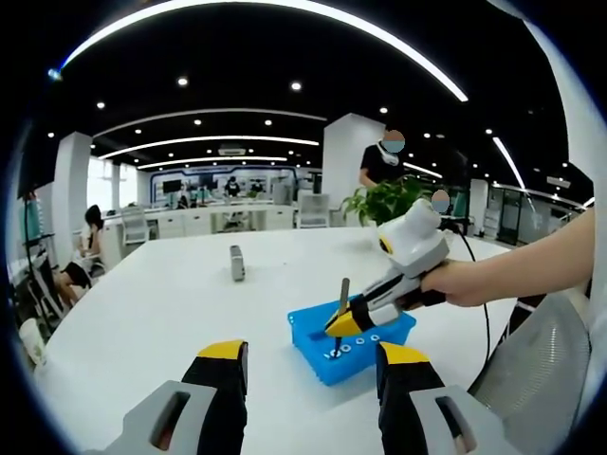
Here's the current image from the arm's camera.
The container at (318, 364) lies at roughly 0.21 m from the camera.
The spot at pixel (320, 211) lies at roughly 3.21 m from the camera.
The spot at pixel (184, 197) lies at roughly 4.93 m from the camera.
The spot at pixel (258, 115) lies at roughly 3.54 m from the camera.
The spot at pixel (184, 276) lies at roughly 0.49 m from the camera.
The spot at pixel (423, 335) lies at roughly 0.30 m from the camera.
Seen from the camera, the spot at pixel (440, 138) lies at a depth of 3.30 m.
